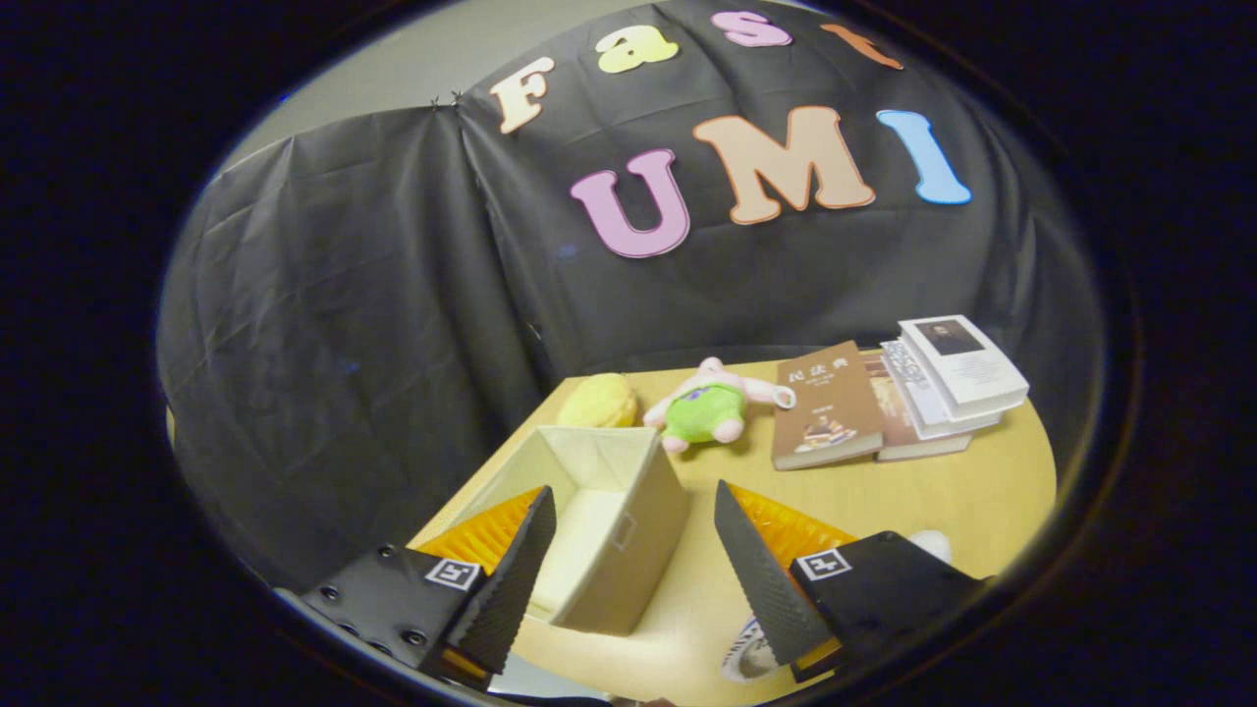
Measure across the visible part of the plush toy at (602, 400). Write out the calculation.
Physical size: about 14.0 cm
Edges: (565, 400), (635, 400)
Size in the image = 635 - 565 = 70 px
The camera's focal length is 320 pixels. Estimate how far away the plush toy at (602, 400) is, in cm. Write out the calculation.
Depth = focal length * physical size / size in the image = 320 * 14.0 / 70 = 64.0 cm
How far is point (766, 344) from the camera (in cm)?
83.6
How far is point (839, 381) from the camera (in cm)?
46.3
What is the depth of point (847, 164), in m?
0.463
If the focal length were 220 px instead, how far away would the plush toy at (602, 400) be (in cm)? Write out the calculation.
Depth = focal length * physical size / size in the image = 220 * 14.0 / 70 = 44.0 cm
